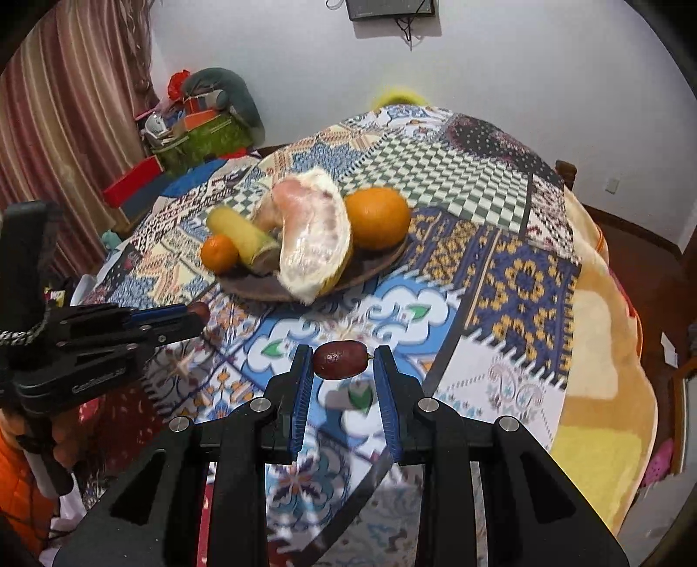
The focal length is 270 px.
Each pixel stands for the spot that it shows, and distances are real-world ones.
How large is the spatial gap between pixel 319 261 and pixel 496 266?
155 mm

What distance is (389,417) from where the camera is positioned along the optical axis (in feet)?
0.27

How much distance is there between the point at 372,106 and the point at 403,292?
1364mm

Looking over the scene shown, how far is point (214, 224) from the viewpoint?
0.25m

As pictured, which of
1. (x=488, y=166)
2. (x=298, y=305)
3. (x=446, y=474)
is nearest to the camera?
(x=446, y=474)

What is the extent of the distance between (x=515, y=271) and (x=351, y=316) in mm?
152

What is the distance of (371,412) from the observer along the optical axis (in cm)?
14.4

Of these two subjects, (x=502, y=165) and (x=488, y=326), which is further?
(x=502, y=165)

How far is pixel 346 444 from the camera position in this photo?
135 mm

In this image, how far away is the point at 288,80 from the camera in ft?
3.83

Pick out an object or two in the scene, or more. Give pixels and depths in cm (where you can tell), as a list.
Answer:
- curtain (65, 109)
- green bag (196, 131): 116.8 cm
- plate (262, 285): 22.7 cm

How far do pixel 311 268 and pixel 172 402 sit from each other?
149mm

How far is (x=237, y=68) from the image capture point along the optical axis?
1.15 meters

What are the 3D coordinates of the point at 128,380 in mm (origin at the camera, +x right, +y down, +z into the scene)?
(-104, 45, 97)

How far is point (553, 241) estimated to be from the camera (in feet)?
0.76

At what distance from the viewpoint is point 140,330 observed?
0.13 meters

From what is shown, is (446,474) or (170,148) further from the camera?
(170,148)

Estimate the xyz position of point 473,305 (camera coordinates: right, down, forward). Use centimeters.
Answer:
(9.9, 1.2, 18.3)
